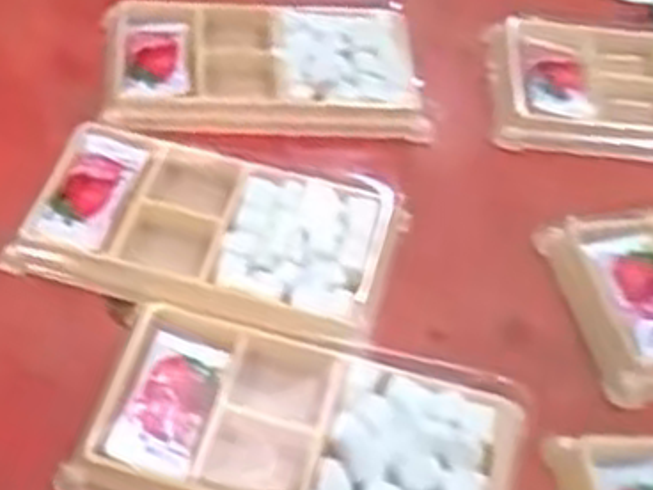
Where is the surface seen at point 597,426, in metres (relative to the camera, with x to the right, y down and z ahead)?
(0.090, 0.061, 0.422)

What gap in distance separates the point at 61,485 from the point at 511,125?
0.817 ft

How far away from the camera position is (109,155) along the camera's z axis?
18.50 inches

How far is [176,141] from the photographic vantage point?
485mm

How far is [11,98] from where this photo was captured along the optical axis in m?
0.498

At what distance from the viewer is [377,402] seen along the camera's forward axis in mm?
403

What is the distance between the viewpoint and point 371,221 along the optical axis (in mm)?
453

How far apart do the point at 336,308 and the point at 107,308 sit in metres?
0.081

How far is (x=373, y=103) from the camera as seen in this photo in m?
0.515

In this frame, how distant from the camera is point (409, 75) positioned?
52.4cm

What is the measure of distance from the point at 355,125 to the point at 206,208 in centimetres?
8.9

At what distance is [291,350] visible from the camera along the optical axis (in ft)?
1.365

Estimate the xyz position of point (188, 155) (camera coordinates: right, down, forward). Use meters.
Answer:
(-0.054, -0.036, 0.478)

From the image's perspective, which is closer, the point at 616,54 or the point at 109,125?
the point at 109,125

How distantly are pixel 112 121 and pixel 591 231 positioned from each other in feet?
0.630

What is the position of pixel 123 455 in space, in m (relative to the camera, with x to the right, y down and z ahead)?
(-0.063, 0.066, 0.377)

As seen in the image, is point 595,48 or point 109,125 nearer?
point 109,125

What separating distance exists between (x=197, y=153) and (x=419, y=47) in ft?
0.460

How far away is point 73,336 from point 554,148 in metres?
0.222

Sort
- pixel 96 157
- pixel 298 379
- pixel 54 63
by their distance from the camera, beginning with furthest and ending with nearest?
pixel 54 63
pixel 96 157
pixel 298 379

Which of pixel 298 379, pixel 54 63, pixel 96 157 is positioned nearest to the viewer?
pixel 298 379

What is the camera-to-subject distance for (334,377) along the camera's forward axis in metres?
0.410

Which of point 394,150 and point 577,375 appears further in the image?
point 394,150
